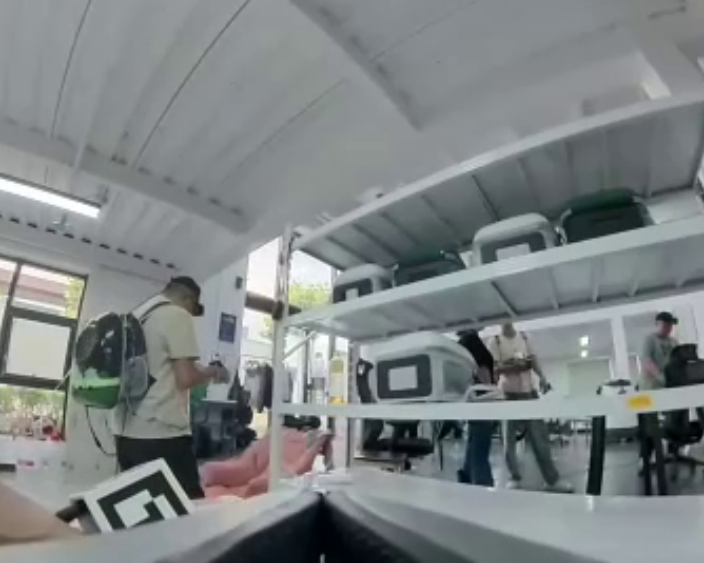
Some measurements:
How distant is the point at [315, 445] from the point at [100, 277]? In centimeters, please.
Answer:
Around 418.4 centimeters.
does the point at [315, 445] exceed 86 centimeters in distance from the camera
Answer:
Yes.
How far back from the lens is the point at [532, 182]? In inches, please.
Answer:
The depth is 50.8 inches.
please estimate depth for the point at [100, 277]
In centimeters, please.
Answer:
Roughly 396.0 centimeters.
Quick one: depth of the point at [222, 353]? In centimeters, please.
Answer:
Its depth is about 511.8 centimeters.
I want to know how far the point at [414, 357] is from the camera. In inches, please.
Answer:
Looks like 44.7 inches.
